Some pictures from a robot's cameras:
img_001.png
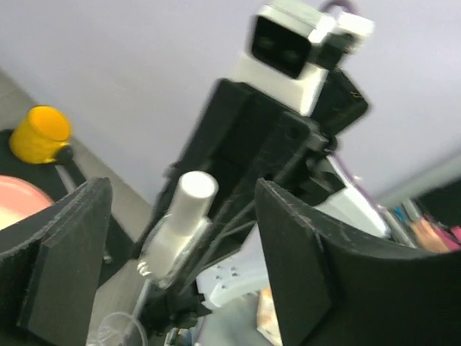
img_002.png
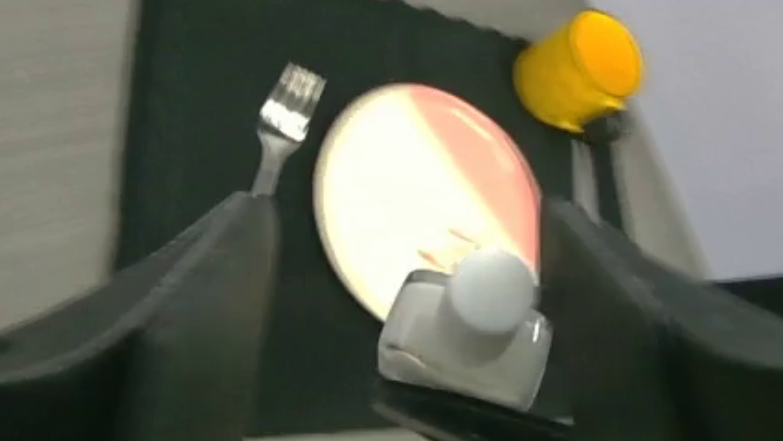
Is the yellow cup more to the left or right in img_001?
Left.
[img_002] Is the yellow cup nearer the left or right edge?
Right.
